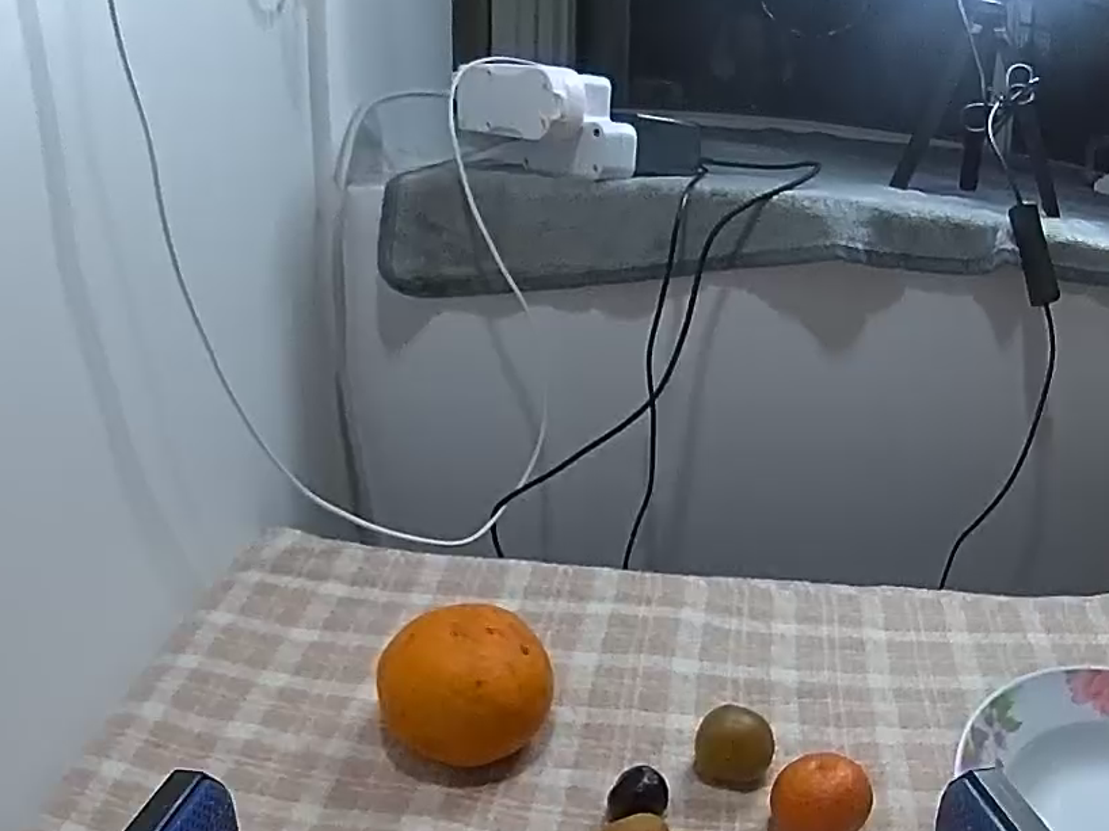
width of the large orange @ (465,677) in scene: 7.2 cm
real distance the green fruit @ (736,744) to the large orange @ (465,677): 11.2 cm
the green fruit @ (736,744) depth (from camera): 32.5 cm
